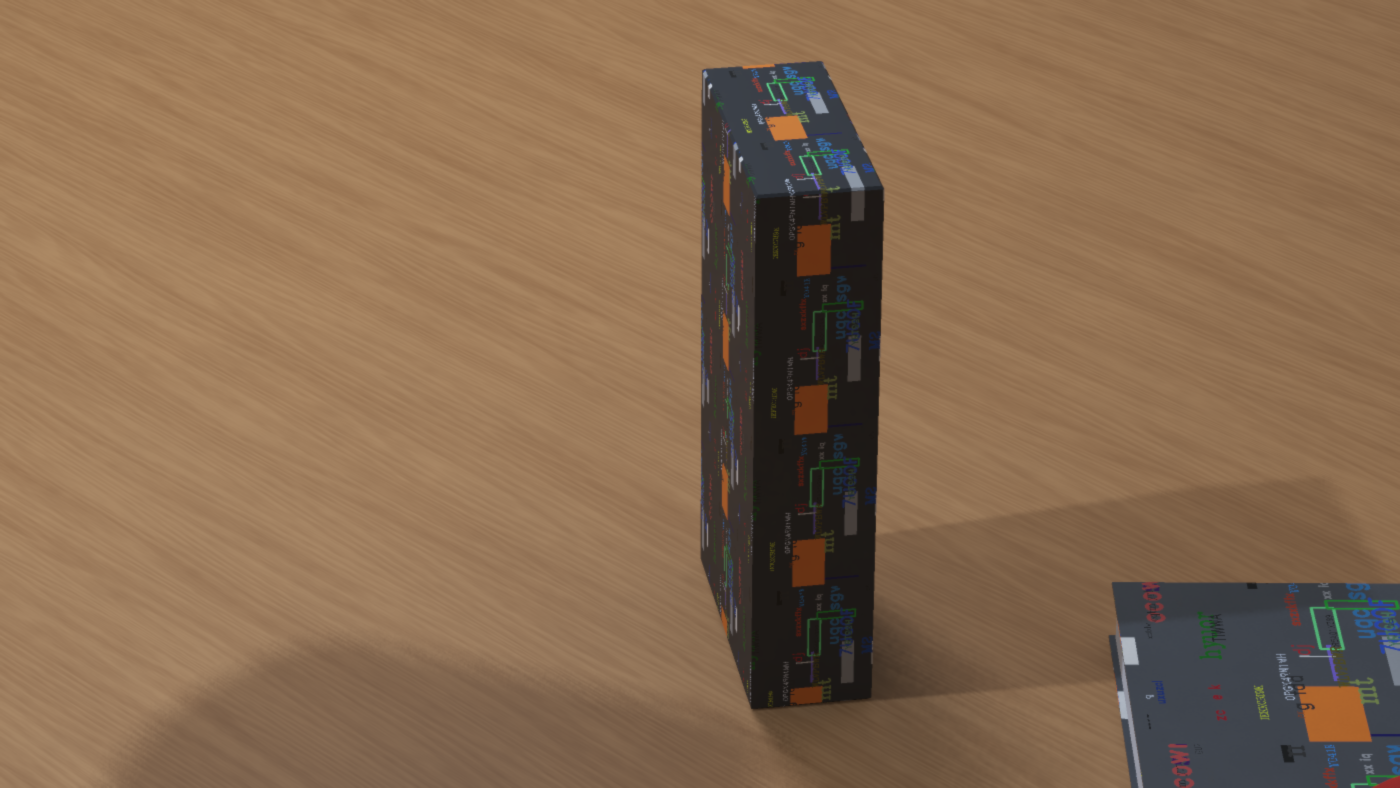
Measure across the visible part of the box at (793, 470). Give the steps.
Real size: about 19.5 cm
Endpoints: (793, 63), (793, 705)
Apparent size = 705 - 63 = 642 px
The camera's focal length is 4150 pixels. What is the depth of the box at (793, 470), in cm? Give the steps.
Distance = focal length * real size / apparent size = 4150 * 19.5 / 642 = 126.1 cm
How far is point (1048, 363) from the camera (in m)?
1.461
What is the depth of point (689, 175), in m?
1.596
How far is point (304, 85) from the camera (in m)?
1.669
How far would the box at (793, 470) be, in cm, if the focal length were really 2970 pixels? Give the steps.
Distance = focal length * real size / apparent size = 2970 * 19.5 / 642 = 90.2 cm
